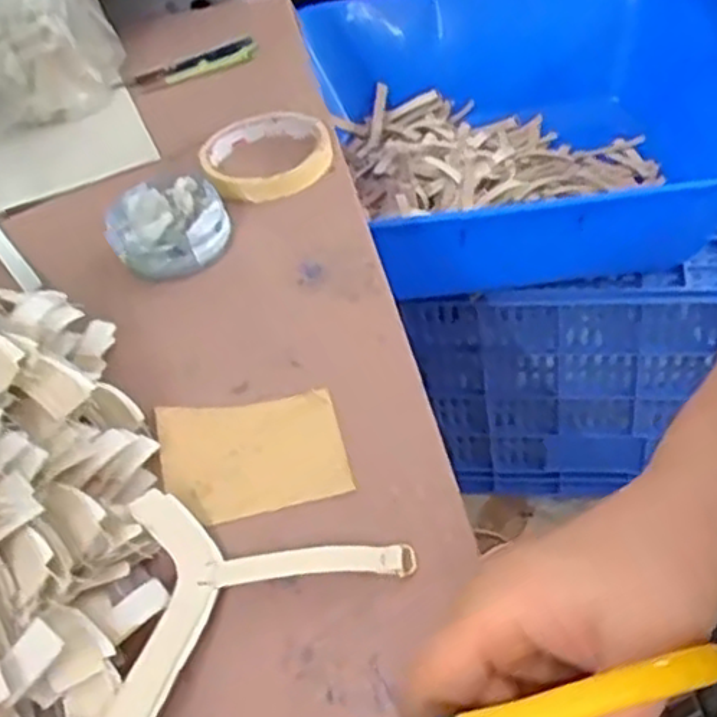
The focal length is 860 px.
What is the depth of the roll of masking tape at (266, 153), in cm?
60.8
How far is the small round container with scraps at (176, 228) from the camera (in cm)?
54.5
